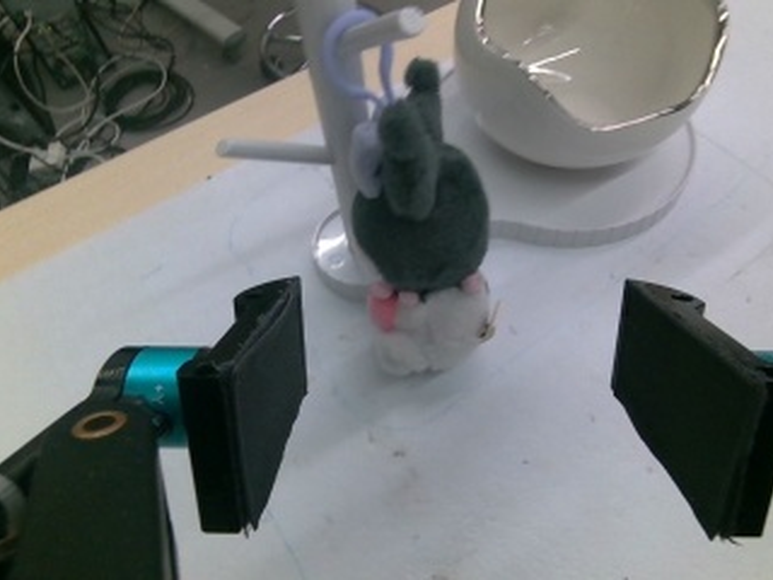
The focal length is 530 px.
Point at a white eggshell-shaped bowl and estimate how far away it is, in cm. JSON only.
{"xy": [588, 73], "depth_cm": 31.1}
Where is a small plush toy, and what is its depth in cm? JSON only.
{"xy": [423, 223], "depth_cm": 19.0}
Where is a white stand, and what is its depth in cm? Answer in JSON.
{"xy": [322, 73], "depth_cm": 18.0}
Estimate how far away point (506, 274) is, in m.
0.285
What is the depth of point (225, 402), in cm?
7.3
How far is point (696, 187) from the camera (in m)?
0.314
